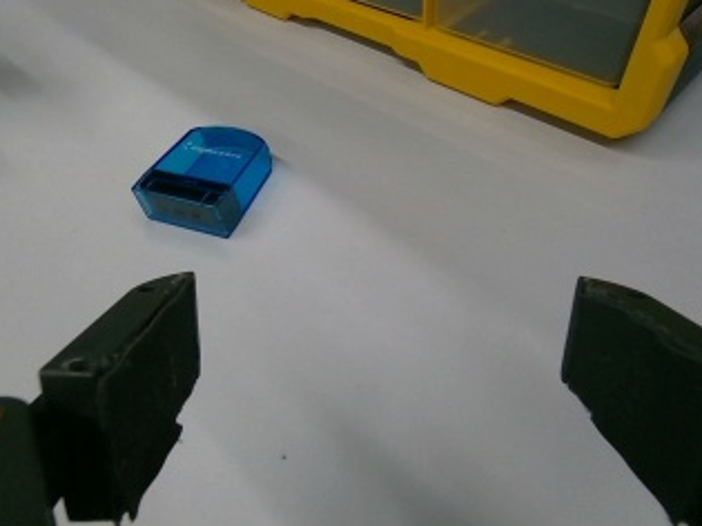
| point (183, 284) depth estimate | 89 millimetres |
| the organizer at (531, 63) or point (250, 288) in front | point (250, 288) |
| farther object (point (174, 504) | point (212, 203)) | point (212, 203) |
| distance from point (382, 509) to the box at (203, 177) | 171 millimetres |
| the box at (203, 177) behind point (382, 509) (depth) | 85 millimetres |
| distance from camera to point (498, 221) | 225 millimetres |
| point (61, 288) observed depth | 226 millimetres |
